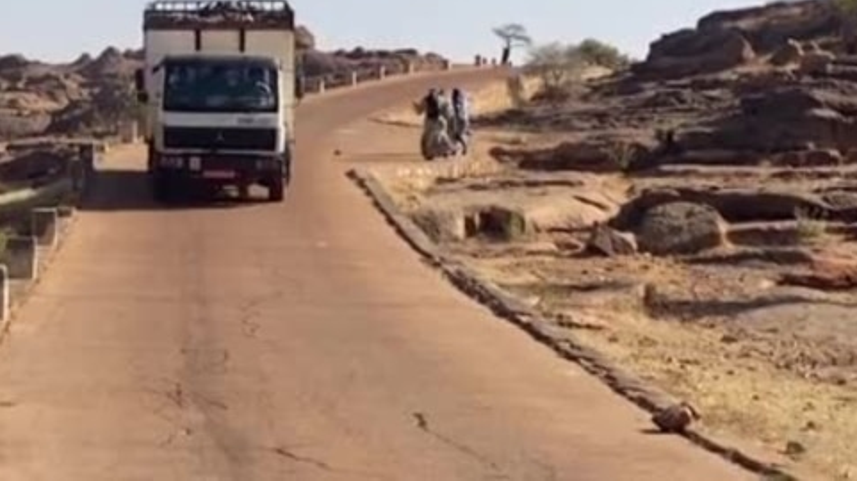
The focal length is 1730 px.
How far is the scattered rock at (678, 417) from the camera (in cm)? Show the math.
Opposite edges: (655, 425), (697, 412)
Actual size ≈ 33.9 cm
Size in pixels = √((697 − 655)² + (425 − 412)²) = 44 px
Depth = focal length × actual size ÷ size in pixels = 1730 × 33.9 ÷ 44 = 1332.9 cm
